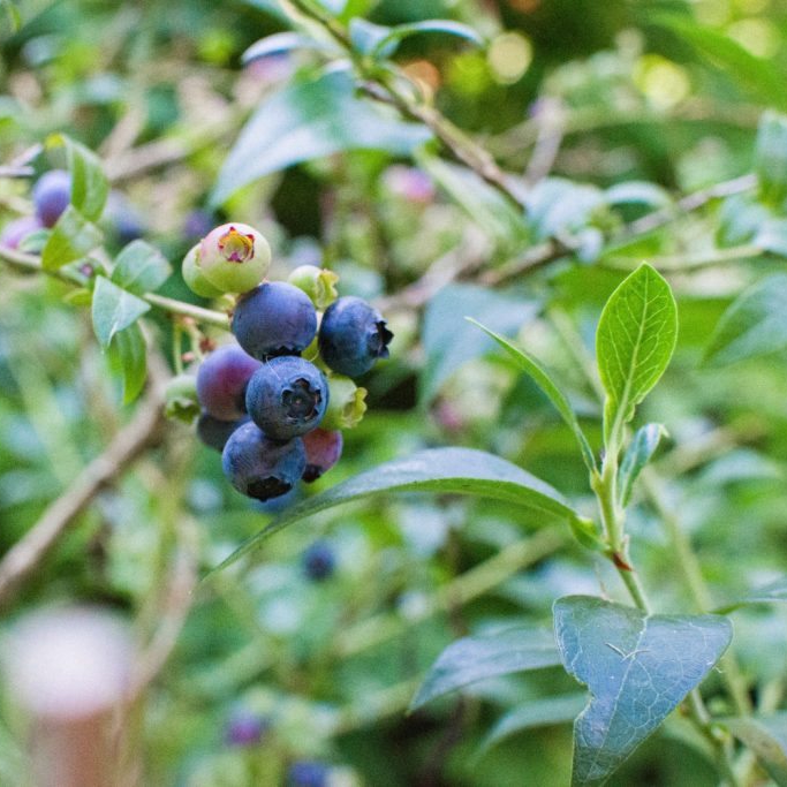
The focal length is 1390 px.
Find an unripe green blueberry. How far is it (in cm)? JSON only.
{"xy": [234, 257], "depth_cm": 21.7}
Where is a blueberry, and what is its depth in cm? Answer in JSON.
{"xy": [286, 396], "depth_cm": 20.9}
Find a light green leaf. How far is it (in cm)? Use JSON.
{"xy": [426, 481], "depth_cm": 21.9}
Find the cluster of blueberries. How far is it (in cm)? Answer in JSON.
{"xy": [278, 364], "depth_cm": 21.1}
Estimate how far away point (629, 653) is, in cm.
21.0
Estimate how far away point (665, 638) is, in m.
0.21
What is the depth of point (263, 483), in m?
0.22
